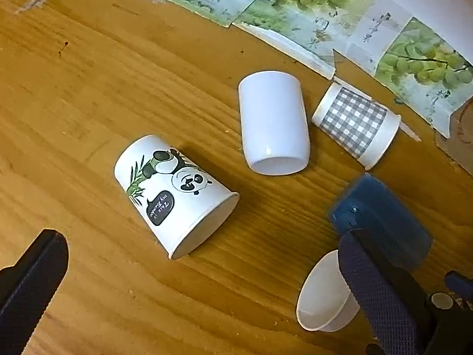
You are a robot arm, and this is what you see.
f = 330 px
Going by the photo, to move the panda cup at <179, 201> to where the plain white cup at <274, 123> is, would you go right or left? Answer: Right
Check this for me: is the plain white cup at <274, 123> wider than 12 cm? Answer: No
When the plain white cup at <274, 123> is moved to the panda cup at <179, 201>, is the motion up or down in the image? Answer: Down
